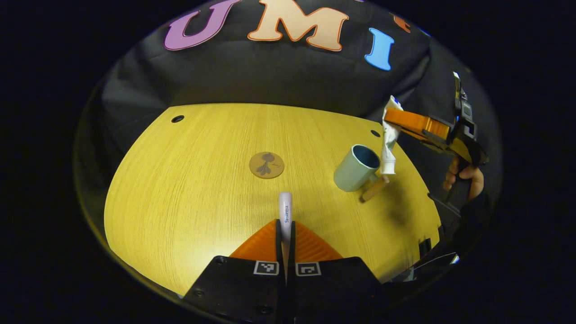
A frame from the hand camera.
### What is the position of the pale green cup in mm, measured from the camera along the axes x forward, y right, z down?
(263, 134, 0)

